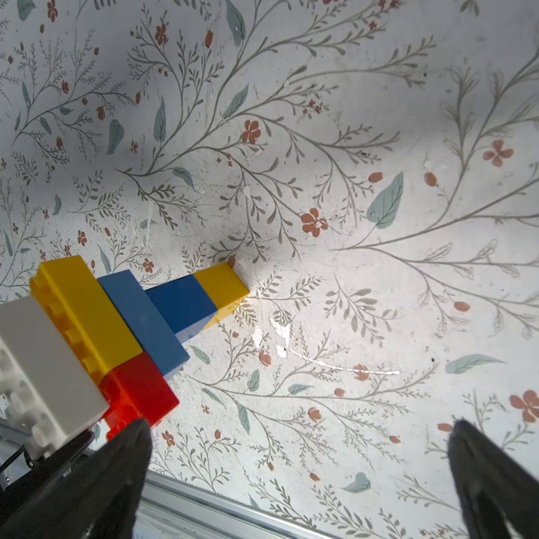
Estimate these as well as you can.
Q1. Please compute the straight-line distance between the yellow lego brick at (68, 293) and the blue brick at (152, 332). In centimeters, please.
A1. It comes to 4.4 centimeters.

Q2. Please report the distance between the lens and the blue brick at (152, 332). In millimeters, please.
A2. That's 170 millimeters.

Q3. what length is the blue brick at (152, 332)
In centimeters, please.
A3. Around 6.3 centimeters, longest side.

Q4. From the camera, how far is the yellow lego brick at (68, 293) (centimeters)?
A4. It's 15.1 centimeters away.

